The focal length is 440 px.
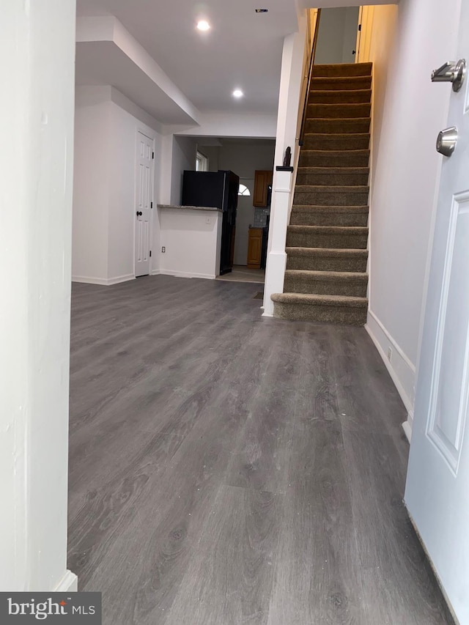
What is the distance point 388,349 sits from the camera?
2.59 m

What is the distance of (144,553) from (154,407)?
2.78ft

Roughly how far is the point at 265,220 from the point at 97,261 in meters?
5.52

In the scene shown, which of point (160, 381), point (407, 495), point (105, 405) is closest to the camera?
point (407, 495)

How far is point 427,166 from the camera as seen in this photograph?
2.04 meters

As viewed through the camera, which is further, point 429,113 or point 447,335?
point 429,113

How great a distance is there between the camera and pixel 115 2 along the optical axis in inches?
142

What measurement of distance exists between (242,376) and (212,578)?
136 centimetres

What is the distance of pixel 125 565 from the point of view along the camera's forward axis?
38.1 inches

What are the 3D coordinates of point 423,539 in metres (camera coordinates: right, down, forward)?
(0.45, 0.54, 1.04)

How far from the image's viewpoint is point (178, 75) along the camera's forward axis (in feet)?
17.2

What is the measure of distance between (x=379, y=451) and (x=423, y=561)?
540 mm

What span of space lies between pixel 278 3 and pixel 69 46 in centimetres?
348

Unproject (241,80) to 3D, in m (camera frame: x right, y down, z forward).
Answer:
(0.08, -2.78, 5.29)

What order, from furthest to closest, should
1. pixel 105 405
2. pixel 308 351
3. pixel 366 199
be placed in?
pixel 366 199, pixel 308 351, pixel 105 405

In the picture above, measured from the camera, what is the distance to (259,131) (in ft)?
22.1

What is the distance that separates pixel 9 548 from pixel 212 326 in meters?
2.81

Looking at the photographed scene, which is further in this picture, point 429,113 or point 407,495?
point 429,113

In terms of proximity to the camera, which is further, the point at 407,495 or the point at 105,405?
the point at 105,405

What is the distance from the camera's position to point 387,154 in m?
3.48

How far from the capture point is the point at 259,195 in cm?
991

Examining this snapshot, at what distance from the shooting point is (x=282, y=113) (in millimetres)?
3900

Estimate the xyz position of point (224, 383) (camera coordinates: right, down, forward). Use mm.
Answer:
(-49, 349, 2168)
